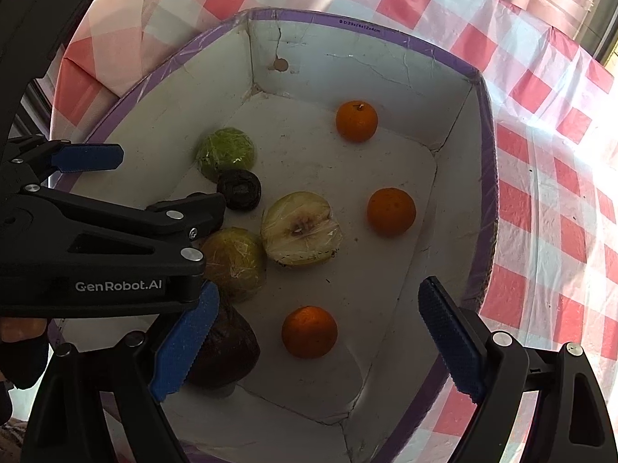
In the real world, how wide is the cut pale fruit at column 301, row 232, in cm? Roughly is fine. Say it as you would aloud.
six centimetres
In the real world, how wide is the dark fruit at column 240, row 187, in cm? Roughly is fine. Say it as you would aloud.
four centimetres
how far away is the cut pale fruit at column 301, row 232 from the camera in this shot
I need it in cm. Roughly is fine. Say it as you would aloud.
twenty-one centimetres
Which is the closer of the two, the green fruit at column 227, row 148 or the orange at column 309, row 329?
the orange
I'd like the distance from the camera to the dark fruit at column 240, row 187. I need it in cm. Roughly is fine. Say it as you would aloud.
twenty-four centimetres
